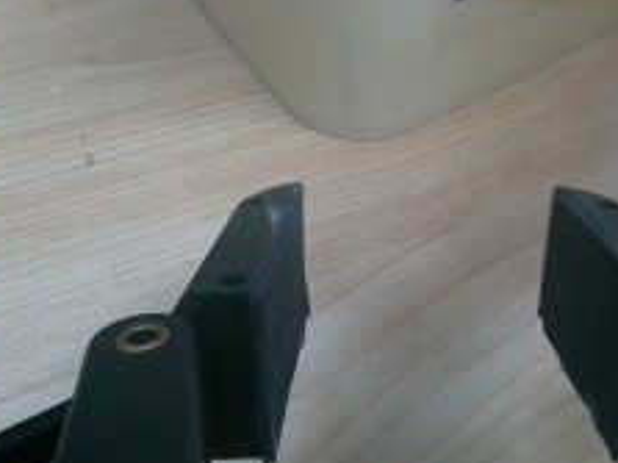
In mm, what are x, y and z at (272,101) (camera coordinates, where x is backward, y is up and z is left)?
(-172, 37, 10)

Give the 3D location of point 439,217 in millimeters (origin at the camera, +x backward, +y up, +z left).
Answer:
(-148, 3, -33)

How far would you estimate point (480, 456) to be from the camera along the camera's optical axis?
0.389ft

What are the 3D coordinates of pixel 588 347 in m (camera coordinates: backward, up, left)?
(-0.086, -0.017, -0.042)

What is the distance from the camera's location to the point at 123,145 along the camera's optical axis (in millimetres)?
167

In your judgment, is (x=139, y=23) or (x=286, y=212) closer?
(x=286, y=212)

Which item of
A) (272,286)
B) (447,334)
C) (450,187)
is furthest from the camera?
(450,187)

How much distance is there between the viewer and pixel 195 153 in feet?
0.538

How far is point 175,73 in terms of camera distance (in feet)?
0.592

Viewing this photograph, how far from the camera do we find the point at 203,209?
155 millimetres

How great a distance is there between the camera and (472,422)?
12.2 centimetres

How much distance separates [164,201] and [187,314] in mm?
85

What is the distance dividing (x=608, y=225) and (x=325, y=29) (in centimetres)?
7.7

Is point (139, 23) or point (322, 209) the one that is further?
point (139, 23)

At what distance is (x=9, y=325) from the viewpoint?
14.2 centimetres

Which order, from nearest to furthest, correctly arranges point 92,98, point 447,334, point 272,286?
point 272,286 → point 447,334 → point 92,98

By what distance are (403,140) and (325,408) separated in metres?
0.075

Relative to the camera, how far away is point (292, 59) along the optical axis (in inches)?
5.92

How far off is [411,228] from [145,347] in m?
0.090

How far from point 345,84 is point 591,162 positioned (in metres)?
0.070

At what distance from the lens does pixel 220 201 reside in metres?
0.156

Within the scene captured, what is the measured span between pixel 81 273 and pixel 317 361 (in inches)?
2.37
